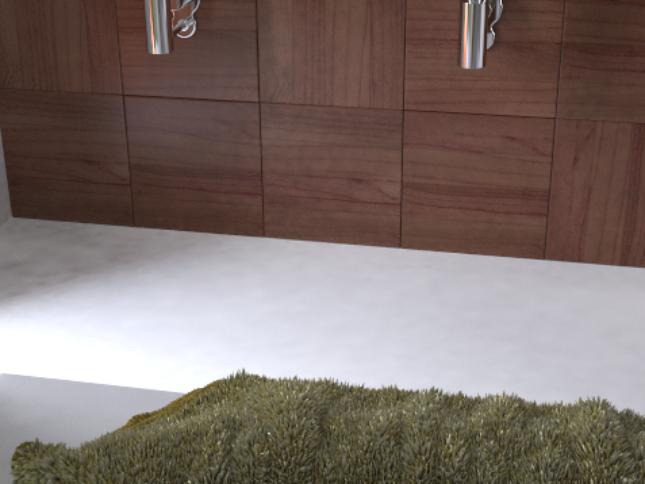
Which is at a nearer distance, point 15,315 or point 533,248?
point 15,315

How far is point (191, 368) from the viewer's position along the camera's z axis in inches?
85.9

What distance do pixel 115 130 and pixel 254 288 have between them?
1.75 ft

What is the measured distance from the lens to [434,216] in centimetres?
264

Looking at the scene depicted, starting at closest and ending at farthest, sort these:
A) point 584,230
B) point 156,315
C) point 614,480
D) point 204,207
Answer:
point 614,480 → point 156,315 → point 584,230 → point 204,207

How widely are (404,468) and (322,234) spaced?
5.78 feet

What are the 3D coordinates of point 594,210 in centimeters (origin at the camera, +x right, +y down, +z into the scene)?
(57, -7, 255)

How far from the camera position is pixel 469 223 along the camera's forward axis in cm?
262

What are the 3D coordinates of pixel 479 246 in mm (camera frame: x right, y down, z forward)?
(344, 11, 2640)

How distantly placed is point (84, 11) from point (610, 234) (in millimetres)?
1231

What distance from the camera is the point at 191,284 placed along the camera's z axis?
2520 millimetres

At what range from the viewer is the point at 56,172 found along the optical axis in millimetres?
2808

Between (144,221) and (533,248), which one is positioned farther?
(144,221)

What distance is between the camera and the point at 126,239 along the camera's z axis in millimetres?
2748

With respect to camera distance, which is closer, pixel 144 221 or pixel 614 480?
pixel 614 480

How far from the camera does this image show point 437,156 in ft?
8.47

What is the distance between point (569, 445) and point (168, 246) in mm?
1808

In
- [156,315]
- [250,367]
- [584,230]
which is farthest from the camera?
[584,230]

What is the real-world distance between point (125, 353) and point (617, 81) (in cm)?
111

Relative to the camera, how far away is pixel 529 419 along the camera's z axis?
1.08 meters

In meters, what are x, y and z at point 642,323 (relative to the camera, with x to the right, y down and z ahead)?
(0.62, 0.16, 2.33)

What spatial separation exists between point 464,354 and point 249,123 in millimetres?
764

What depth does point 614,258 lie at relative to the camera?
258 cm
